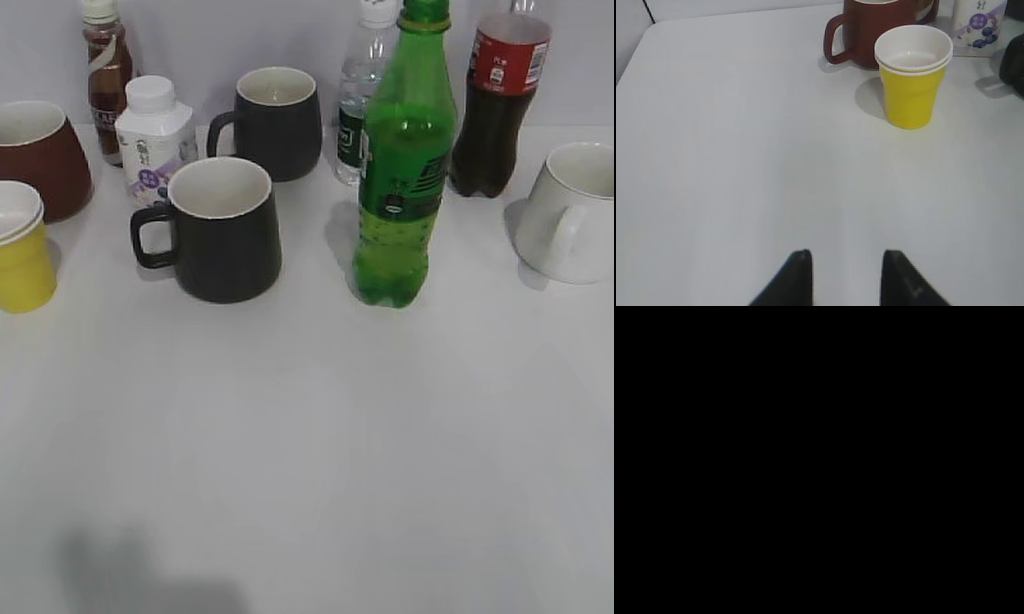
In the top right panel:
How far left or right of the fingertips is the cup @ column 914, row 75 (inches)?
Answer: 2.5 in to the right, roughly.
Forward gap along the tool axis between gripper tips and the cup @ column 914, row 75 (inches)?
Answer: Something like 10.2 in.
